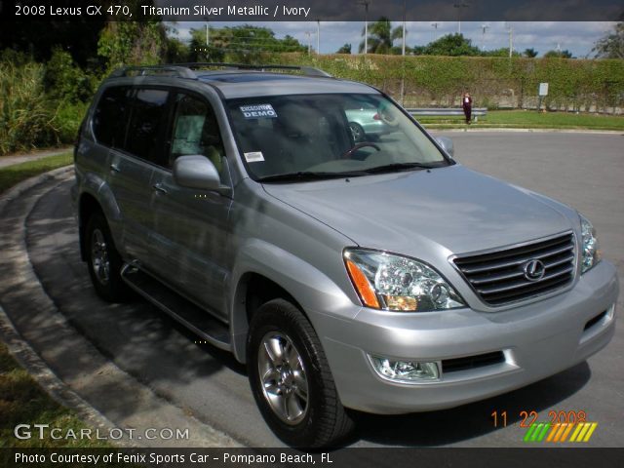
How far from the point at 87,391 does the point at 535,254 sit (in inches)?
116

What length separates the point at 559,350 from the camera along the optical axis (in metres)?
3.62

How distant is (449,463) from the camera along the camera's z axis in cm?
367

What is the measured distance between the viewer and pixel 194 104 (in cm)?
498

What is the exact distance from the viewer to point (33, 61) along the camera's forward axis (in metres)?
20.2

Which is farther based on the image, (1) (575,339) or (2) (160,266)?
(2) (160,266)

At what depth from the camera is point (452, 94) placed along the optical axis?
45.0m

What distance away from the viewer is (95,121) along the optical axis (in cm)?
671

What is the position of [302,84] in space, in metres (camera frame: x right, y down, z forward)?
(-0.07, -1.11, 5.14)

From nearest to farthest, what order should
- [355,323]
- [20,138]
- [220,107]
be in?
[355,323]
[220,107]
[20,138]

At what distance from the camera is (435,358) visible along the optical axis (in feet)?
10.7

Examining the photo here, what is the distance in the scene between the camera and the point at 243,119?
4.63 m

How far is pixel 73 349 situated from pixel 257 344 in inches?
80.5

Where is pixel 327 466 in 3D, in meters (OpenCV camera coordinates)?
(0.08, 1.23, 3.68)

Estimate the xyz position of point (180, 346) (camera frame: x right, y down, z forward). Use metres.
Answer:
(-1.02, 0.87, 5.39)

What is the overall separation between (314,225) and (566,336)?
1.45 meters

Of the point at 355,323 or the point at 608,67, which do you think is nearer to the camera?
the point at 355,323

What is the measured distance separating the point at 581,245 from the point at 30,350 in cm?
383

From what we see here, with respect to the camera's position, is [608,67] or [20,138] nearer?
[20,138]

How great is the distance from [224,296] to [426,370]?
1528 mm

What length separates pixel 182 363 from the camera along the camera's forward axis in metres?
5.07

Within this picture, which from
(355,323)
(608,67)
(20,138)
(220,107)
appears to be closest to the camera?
(355,323)

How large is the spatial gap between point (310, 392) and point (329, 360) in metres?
0.24
